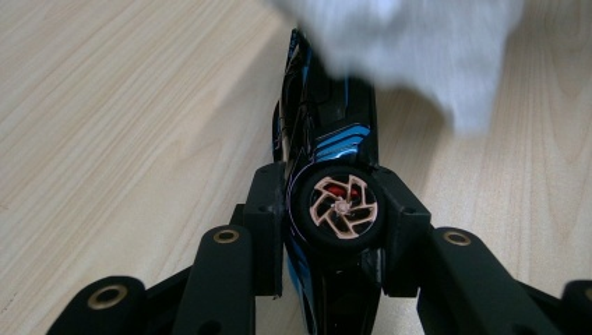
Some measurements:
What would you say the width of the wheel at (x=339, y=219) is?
Probably around 23 millimetres.
